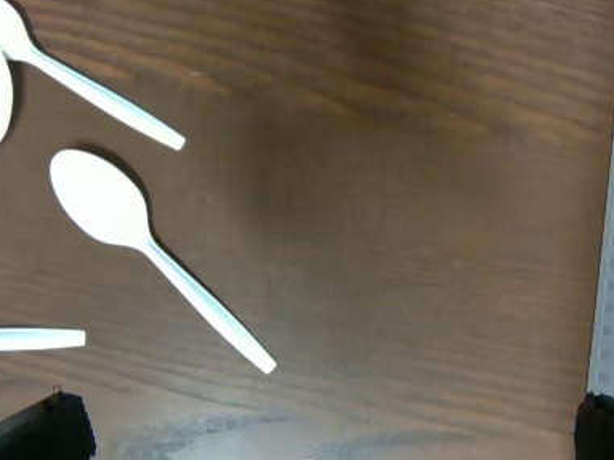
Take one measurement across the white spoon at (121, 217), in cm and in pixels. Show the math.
True size ≈ 14.7 cm
Endpoints: (53, 157), (246, 329)
Size in the image = √((246 − 53)² + (329 − 157)²) = 259 px
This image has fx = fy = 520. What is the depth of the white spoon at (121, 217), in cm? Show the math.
Distance = focal length × true size / size in the image = 520 × 14.7 / 259 = 29.5 cm
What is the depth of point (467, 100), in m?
0.324
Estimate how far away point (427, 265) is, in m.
0.312
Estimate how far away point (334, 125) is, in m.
0.315
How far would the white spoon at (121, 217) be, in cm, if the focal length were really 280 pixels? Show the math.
Distance = focal length × true size / size in the image = 280 × 14.7 / 259 = 15.9 cm
